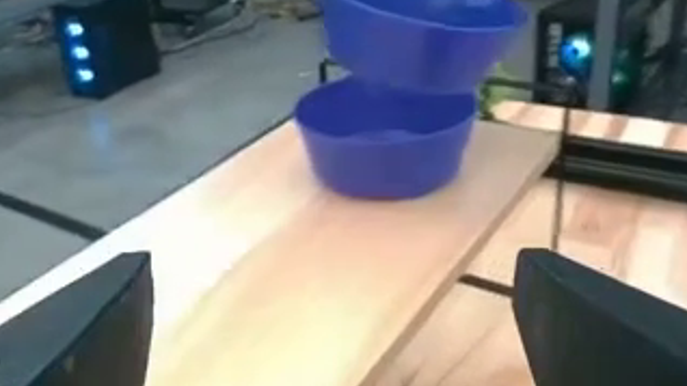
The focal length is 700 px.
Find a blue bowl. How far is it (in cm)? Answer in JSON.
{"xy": [346, 121], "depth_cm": 49.7}
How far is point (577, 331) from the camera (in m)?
0.089
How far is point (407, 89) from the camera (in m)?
0.393
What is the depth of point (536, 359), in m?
0.099
